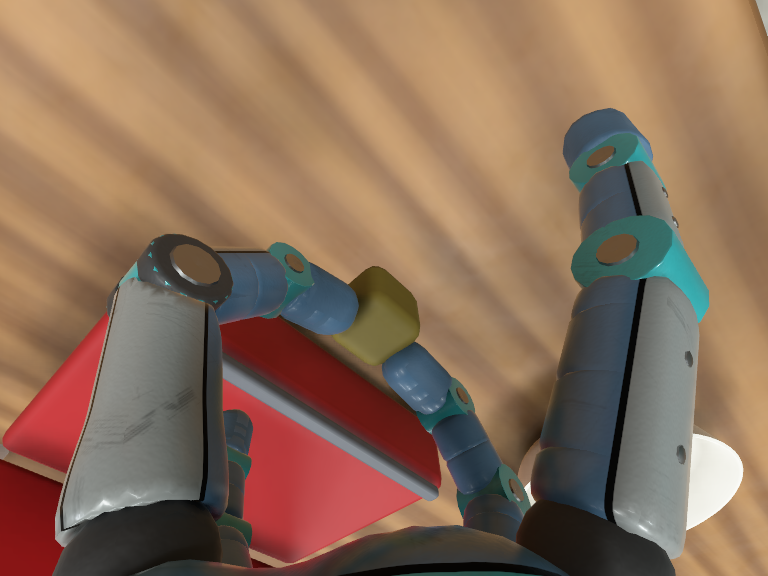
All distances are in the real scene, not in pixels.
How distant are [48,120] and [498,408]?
0.31 meters

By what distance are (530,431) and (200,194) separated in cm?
27.8

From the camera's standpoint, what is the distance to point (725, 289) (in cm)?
23.2

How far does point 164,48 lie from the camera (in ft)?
0.53

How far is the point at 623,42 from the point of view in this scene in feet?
0.54

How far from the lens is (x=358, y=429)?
22.6cm

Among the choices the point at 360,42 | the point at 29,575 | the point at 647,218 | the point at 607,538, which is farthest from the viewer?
the point at 29,575

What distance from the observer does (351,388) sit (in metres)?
0.24

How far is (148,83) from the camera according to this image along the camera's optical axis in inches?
6.65

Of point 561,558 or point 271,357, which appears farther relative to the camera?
point 271,357

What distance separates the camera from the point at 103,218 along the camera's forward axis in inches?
7.96

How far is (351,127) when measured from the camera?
180 mm

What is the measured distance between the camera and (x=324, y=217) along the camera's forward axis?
0.668 feet

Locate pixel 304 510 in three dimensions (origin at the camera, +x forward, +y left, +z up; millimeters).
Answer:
(265, 54, -150)

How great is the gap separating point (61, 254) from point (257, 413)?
0.450 feet

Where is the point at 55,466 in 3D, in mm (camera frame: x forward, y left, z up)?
(234, 196, -107)

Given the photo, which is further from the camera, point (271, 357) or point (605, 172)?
point (271, 357)

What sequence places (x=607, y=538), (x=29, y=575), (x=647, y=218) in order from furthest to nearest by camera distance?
(x=29, y=575)
(x=647, y=218)
(x=607, y=538)

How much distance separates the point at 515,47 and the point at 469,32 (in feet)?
0.07

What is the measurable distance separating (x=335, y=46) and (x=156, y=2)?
7.0 centimetres

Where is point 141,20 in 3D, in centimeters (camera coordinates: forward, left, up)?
(15.7, 9.7, 10.7)

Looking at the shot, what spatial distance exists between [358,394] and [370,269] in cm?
14.6

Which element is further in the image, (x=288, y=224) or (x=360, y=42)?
(x=288, y=224)
